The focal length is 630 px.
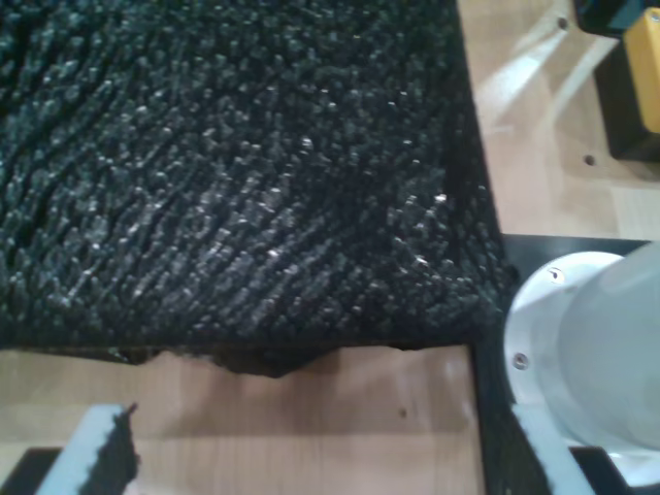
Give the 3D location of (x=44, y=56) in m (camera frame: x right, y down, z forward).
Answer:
(-0.112, -0.076, 0.247)

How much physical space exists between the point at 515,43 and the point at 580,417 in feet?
0.766

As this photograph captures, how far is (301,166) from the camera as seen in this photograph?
24.6cm

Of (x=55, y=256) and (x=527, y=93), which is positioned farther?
(x=527, y=93)

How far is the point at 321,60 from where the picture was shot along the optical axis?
10.61 inches

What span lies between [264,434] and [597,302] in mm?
168

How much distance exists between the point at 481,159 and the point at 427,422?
13.7 cm

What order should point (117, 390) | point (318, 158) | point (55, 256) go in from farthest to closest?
point (117, 390) > point (318, 158) > point (55, 256)

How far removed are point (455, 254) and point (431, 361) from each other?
10.1 centimetres

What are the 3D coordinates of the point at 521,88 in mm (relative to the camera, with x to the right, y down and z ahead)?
(119, -102, 395)

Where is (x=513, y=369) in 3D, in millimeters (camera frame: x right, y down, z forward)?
(93, 60, 323)

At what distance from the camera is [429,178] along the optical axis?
257mm

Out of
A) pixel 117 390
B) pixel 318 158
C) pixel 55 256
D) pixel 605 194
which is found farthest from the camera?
pixel 605 194

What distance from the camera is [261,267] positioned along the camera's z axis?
229 millimetres

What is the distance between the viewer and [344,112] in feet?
0.854

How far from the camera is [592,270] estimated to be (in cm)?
34.3

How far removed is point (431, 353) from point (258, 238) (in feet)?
0.467

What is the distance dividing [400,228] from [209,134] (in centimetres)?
8.3

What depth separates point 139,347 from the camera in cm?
22.4

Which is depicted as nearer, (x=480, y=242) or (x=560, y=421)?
(x=480, y=242)

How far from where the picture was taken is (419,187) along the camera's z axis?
0.254 m

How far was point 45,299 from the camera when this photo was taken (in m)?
0.216

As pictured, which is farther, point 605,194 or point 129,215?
point 605,194
